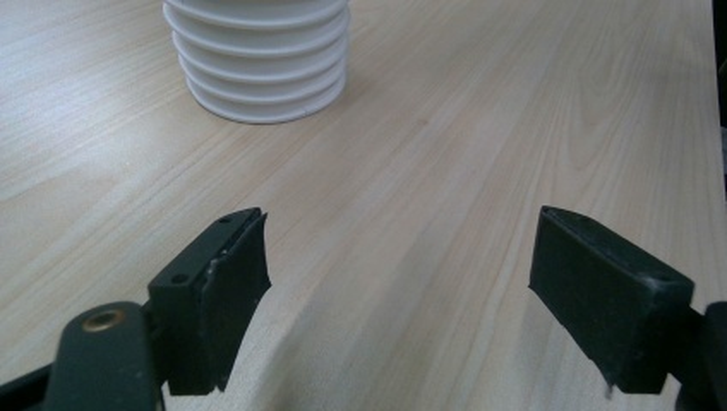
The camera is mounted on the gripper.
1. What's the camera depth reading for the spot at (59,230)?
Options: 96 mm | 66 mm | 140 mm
140 mm
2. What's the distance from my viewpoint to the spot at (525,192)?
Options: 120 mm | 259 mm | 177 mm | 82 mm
177 mm
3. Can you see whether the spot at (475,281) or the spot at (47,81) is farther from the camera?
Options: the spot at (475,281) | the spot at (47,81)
the spot at (47,81)
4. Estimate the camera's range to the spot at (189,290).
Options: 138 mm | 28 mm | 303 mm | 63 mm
63 mm
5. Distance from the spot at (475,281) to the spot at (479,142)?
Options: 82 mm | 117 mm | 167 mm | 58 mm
82 mm
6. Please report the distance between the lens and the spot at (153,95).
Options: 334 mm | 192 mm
192 mm
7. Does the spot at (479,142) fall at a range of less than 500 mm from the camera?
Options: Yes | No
Yes
